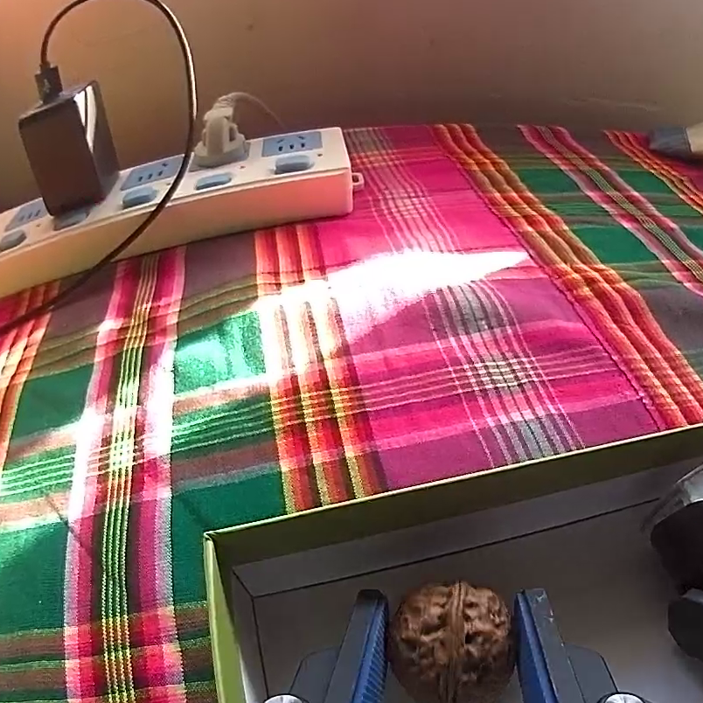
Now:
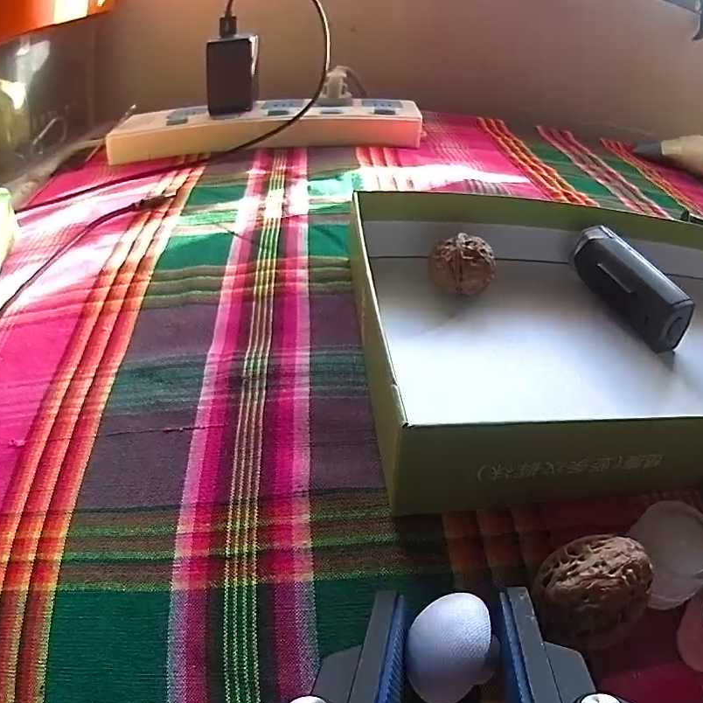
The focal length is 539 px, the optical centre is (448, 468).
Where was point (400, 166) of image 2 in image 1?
[323, 272]
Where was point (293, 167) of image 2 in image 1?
[161, 303]
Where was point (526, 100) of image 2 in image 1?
[500, 86]
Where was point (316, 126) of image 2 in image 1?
[193, 211]
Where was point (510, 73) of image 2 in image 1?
[473, 53]
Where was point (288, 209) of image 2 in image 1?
[143, 439]
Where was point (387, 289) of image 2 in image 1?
hidden
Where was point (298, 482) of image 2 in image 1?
out of view
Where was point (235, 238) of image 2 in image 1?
[71, 539]
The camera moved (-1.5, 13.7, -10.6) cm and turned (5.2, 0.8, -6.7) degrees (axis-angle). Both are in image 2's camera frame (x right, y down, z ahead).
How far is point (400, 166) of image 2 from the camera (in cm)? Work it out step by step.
In image 1: (323, 272)
Lens distortion: too large to triangulate
Depth by eye: about 33.1 cm
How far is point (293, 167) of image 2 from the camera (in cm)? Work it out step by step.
In image 1: (161, 303)
Lens distortion: too large to triangulate
Depth by eye: about 31.6 cm
